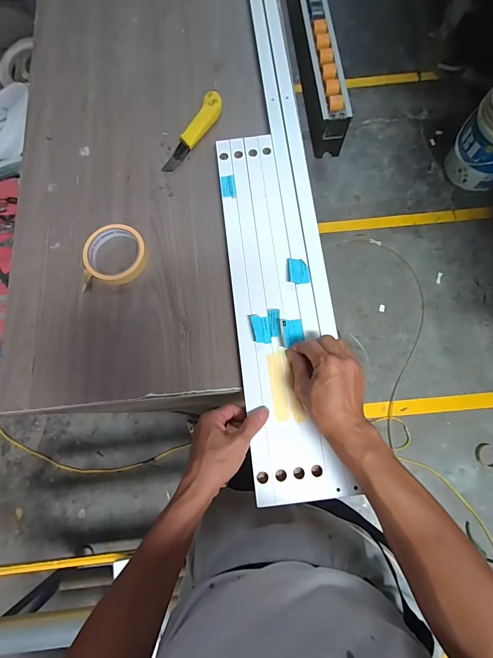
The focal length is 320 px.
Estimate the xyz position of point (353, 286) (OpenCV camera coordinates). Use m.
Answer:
(0.486, -0.194, 1.440)

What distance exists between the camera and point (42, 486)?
1249 mm

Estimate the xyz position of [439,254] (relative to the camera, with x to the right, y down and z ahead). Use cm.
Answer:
(88.2, -34.1, 144.6)

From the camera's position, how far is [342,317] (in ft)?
4.577

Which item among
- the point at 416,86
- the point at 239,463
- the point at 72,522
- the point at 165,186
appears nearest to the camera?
the point at 239,463

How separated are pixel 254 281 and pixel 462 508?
1309 millimetres

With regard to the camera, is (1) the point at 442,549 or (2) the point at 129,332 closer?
(1) the point at 442,549

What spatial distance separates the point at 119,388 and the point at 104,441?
1.005 meters

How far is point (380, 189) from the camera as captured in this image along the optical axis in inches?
60.52

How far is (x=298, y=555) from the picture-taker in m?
0.369

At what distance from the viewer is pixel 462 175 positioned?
1.483 meters

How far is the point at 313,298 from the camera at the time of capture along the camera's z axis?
462mm

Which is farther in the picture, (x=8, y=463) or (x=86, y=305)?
(x=8, y=463)

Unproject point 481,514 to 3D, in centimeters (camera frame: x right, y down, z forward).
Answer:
(88.9, 70.1, 119.6)

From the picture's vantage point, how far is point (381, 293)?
1.428 meters

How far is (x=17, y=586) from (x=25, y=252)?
4.542ft

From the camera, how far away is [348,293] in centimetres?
143.2

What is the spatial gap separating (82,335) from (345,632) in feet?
1.508

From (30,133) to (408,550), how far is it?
830 millimetres

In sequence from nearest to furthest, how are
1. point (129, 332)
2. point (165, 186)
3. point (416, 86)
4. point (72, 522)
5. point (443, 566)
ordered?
1. point (443, 566)
2. point (129, 332)
3. point (165, 186)
4. point (72, 522)
5. point (416, 86)

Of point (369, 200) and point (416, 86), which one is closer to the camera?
point (369, 200)

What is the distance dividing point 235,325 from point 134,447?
1.054m

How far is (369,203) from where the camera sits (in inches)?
59.85
